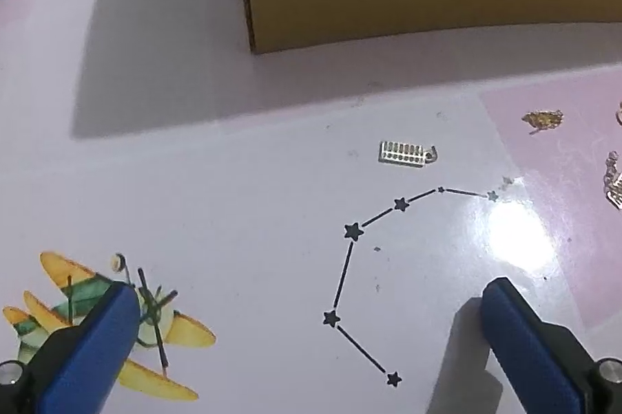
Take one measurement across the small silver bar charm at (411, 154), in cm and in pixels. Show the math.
Actual size ~ 2.0 cm
Endpoints: (379, 151), (436, 158)
Apparent size = sqrt((436 - 379)**2 + (158 - 151)**2) = 57 px
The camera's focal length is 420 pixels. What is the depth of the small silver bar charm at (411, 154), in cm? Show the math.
Distance from the camera = focal length * actual size / apparent size = 420 * 2.0 / 57 = 14.7 cm
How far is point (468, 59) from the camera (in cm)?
16.3
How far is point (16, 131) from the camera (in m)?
0.143
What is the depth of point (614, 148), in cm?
14.2
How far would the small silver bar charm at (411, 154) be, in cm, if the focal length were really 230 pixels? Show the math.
Distance from the camera = focal length * actual size / apparent size = 230 * 2.0 / 57 = 8.1 cm
